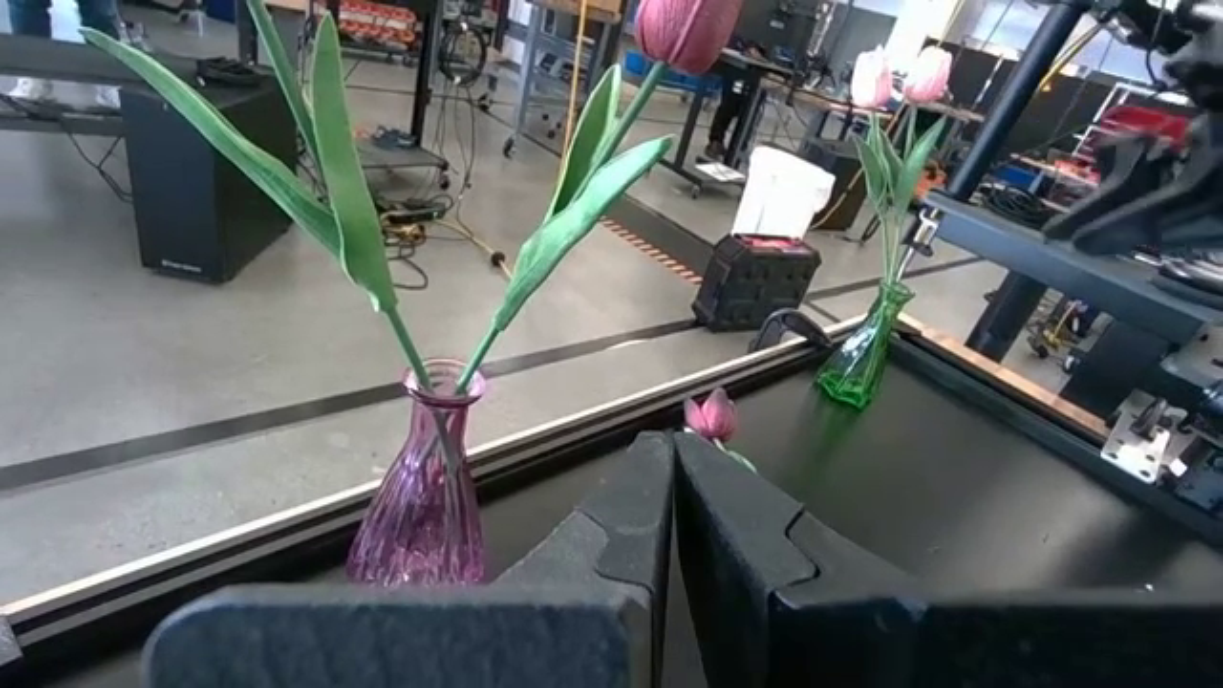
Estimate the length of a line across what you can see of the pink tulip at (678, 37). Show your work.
True size ≈ 3.0 cm
Edges: (637, 37), (729, 37)
Size in the image = 729 − 637 = 92 px
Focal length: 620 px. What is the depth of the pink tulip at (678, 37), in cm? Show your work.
Distance = focal length × true size ÷ size in the image = 620 × 3.0 ÷ 92 = 20.2 cm
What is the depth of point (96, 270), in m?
1.90
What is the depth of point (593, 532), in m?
0.07
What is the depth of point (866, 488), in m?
0.53
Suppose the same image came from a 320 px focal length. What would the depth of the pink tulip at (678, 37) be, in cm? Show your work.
Distance = focal length × true size ÷ size in the image = 320 × 3.0 ÷ 92 = 10.4 cm
